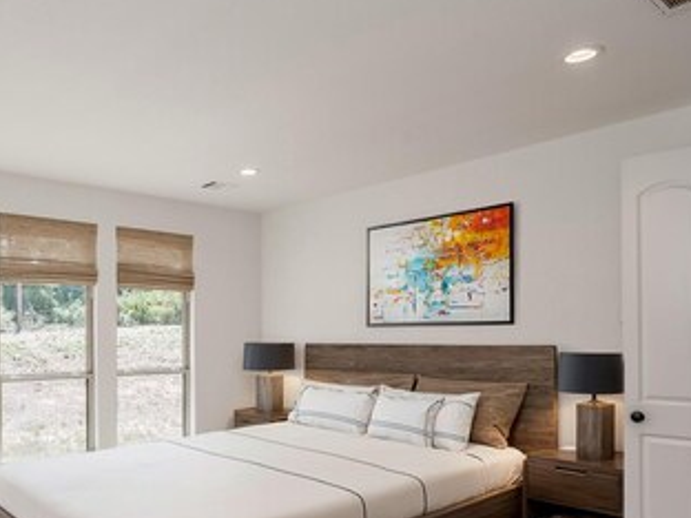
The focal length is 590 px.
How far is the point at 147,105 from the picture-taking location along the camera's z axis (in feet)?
10.3

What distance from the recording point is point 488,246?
15.2 ft

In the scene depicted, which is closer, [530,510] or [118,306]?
[530,510]

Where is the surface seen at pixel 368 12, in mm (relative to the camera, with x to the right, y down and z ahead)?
(50, -920, 2474)

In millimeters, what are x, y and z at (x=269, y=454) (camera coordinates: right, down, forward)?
(-489, 1239, 3622)

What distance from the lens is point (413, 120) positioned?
3.77 m

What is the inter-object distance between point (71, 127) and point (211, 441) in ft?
7.42

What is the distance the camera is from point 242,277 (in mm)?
5914

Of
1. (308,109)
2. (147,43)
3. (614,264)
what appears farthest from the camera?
(614,264)

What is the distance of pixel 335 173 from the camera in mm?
4850

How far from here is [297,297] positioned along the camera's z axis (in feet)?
18.9

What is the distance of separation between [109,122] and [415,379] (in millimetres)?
2896

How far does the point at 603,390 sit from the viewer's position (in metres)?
3.75

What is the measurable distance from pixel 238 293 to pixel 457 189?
89.4 inches

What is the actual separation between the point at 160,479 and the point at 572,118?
10.3ft

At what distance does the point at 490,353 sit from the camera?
4488 mm

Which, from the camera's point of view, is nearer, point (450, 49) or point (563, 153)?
point (450, 49)

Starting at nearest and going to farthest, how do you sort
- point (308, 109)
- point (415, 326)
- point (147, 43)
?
point (147, 43) < point (308, 109) < point (415, 326)

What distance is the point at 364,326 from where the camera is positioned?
5223 mm

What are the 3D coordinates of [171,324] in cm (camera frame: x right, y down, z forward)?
(-164, 61, 534)

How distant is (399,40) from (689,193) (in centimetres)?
189

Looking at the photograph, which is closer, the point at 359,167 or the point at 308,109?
the point at 308,109

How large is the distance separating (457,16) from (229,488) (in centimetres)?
229
